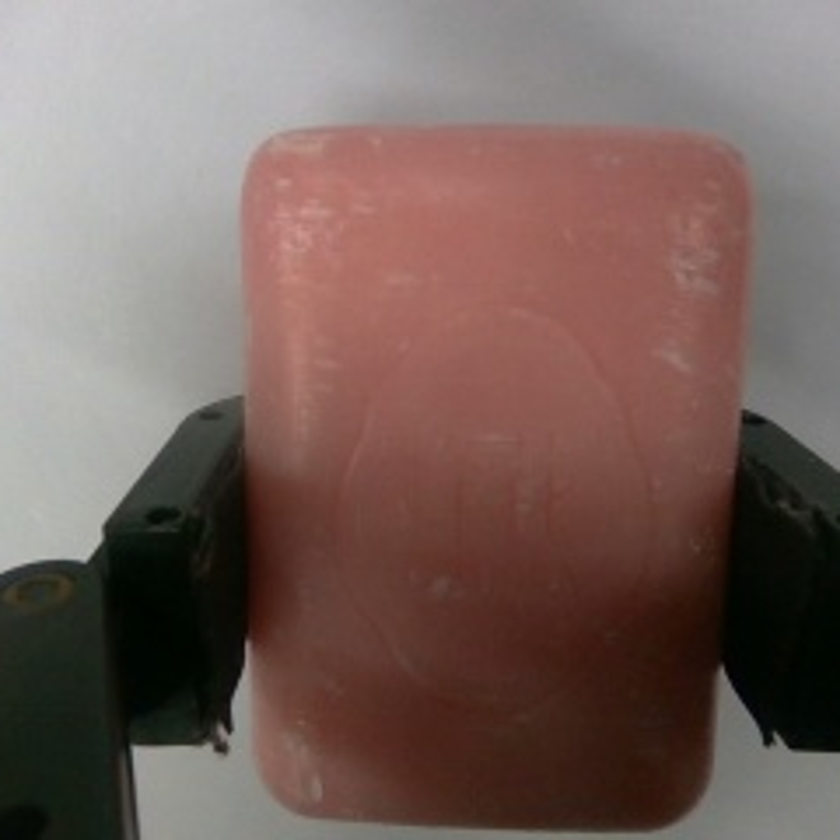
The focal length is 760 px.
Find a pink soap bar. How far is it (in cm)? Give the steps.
Pixel: (495, 271)
Endpoints: (250, 477), (733, 477)
Apparent span = 733 - 250 = 483 px
True span ~ 4.5 cm
Depth = focal length * true span / apparent span = 760 * 4.5 / 483 = 7.1 cm
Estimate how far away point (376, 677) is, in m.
0.07
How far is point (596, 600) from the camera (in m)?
0.07
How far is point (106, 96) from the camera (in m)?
0.11
